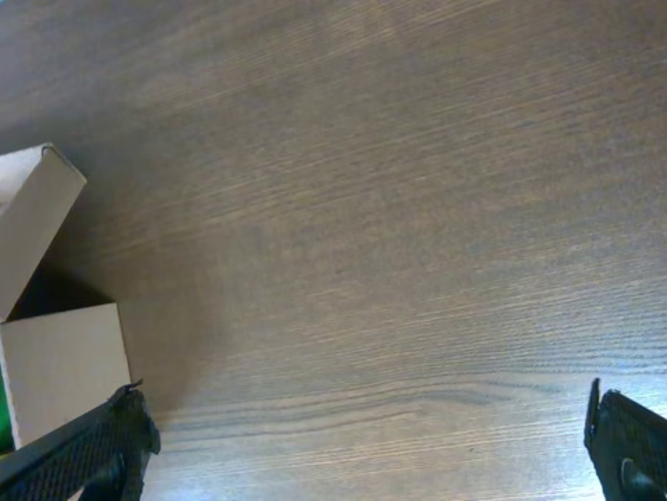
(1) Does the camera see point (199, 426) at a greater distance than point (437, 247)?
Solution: Yep
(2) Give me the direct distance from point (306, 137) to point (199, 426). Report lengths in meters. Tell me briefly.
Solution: About 0.253 m.
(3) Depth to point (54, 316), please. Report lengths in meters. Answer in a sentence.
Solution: Its depth is about 0.345 m.
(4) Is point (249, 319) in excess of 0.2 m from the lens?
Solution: Yep
